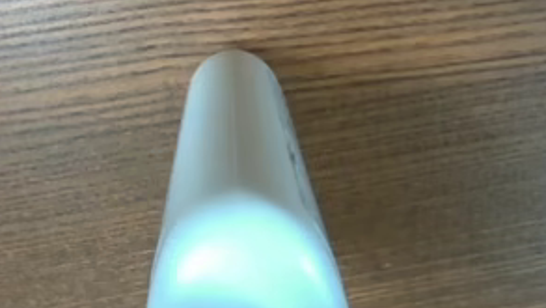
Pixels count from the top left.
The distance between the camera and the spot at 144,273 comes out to 19.4 cm.
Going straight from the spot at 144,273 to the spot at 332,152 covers 7.2 cm.
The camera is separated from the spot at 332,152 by 18.0 cm.
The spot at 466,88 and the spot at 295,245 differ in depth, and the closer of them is the spot at 295,245.
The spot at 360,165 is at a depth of 18.2 cm.
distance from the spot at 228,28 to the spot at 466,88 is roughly 7.0 cm
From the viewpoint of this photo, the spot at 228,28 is 16.5 cm away.
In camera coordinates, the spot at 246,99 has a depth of 13.1 cm.
